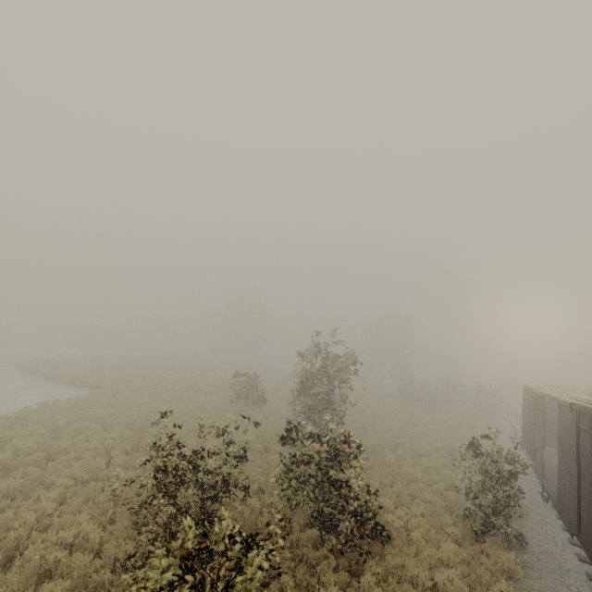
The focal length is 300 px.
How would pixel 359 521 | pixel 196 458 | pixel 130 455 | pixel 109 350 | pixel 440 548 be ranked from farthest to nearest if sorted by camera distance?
pixel 109 350 > pixel 130 455 > pixel 440 548 > pixel 359 521 > pixel 196 458

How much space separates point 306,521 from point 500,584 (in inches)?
216

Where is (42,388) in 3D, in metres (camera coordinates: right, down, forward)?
(-19.48, 7.13, 22.70)

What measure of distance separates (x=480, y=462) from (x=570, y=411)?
11.2 feet

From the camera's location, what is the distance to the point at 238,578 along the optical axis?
13.9ft

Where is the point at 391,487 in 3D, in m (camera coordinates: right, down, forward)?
(4.48, 8.97, 13.84)

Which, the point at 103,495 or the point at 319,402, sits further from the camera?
the point at 319,402

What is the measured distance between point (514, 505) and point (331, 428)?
7207mm

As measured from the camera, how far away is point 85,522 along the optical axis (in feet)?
26.8

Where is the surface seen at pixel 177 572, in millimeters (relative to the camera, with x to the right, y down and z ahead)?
(-1589, 3691, 3957)

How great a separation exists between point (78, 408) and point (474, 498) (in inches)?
843

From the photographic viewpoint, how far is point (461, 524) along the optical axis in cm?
1049

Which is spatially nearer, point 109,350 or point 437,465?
point 437,465

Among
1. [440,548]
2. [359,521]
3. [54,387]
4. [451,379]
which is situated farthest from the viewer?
[451,379]

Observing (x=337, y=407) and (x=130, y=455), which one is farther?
(x=337, y=407)

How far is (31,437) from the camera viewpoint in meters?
13.4

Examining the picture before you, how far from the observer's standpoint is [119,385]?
25.4m

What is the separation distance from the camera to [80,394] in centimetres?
2259

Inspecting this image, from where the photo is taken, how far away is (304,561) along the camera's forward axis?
7902 mm

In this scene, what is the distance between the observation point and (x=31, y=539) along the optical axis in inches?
295
